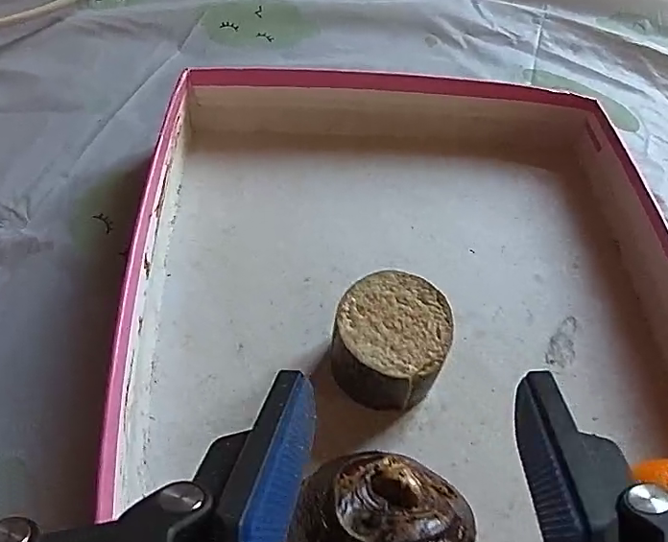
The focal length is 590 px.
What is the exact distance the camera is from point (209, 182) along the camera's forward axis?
233 millimetres

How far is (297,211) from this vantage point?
0.228 m

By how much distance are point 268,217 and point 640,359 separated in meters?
0.151

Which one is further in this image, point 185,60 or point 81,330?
point 185,60

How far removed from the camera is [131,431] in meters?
0.159

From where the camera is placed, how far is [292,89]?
0.788 ft

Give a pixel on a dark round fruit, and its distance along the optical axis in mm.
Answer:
(389,523), 130 mm

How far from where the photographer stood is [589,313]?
0.685 feet

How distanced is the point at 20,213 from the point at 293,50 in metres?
0.162

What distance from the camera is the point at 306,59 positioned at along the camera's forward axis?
294mm

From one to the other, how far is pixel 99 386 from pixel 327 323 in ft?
0.263

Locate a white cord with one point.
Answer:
(54,9)

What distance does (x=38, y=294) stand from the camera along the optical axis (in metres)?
0.201

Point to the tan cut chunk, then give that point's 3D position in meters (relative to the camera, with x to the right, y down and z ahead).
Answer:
(392, 341), at (0.016, 0.020, 0.167)

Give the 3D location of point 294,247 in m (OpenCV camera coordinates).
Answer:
(-0.015, -0.008, 0.217)

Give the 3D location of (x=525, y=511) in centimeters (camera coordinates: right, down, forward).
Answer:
(5.6, 7.5, 16.3)

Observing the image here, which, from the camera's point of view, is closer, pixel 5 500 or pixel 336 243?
pixel 5 500

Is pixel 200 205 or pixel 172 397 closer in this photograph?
pixel 172 397

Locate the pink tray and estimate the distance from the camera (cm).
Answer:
(657, 221), 20.4 cm

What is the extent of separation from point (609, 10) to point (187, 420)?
0.373m

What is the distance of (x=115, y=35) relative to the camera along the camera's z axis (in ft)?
0.985
